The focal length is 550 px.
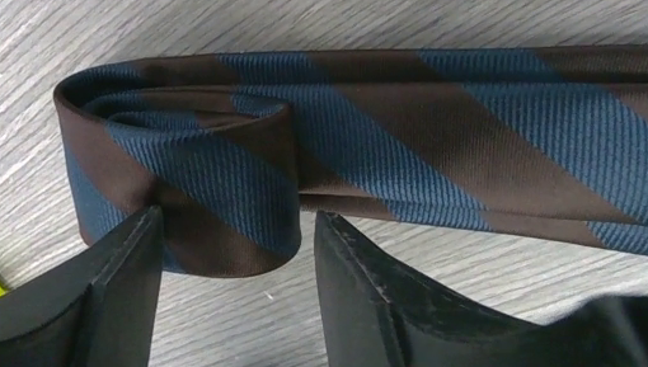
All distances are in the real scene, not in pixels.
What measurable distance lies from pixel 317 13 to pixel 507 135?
2.42 inches

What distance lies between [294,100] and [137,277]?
2.71 inches

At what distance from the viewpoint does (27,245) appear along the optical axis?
0.213m

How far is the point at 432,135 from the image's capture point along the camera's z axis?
149 mm

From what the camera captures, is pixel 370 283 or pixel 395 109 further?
pixel 395 109

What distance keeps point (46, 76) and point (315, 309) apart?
12.6 centimetres

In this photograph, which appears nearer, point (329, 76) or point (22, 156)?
point (329, 76)

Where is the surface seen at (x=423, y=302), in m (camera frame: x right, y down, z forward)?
(0.015, 0.018, 0.088)

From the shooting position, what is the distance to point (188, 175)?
13.5cm

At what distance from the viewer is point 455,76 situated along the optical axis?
0.487 feet

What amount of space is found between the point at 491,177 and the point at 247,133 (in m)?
0.064

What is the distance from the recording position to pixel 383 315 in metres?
0.081

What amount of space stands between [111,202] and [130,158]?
0.053 feet

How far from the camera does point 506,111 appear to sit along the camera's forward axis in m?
0.139

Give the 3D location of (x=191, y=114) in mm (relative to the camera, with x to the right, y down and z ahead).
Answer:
(-39, -20, 157)

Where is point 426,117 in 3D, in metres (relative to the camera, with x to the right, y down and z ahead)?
(0.026, -0.017, 0.147)

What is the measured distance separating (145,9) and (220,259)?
84mm

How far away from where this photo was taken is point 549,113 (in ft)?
0.456

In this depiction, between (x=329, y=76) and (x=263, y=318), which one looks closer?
(x=329, y=76)

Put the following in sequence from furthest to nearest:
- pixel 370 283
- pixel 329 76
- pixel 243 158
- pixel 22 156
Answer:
1. pixel 22 156
2. pixel 329 76
3. pixel 243 158
4. pixel 370 283

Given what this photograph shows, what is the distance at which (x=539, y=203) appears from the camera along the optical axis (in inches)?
5.83

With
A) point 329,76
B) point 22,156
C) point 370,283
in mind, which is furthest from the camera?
point 22,156

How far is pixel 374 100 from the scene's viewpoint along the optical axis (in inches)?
5.91
